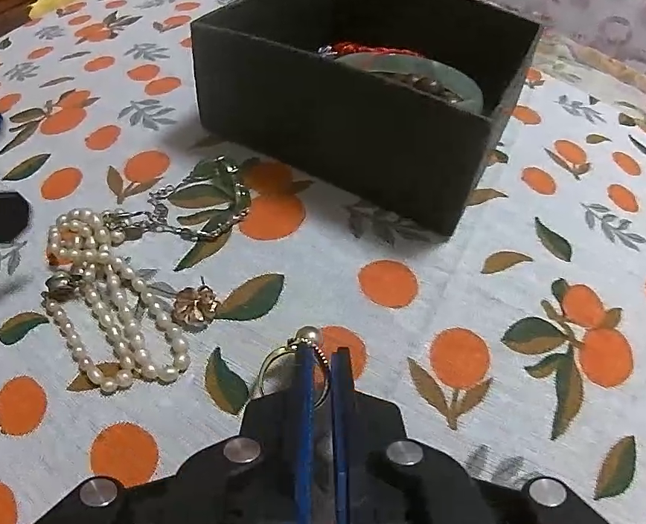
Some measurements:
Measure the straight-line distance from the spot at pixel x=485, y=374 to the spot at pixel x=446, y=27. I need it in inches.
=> 7.5 inches.
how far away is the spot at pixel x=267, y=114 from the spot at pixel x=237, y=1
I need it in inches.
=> 2.4 inches.
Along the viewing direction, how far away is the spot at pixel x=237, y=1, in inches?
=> 7.2 inches.
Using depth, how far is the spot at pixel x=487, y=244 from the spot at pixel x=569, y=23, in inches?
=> 79.0 inches.
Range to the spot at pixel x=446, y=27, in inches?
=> 8.9 inches.
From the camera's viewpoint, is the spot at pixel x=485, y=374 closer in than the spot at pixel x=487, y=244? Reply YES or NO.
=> YES.
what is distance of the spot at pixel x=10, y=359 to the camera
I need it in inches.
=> 5.1 inches.
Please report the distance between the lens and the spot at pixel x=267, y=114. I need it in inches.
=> 7.1 inches.
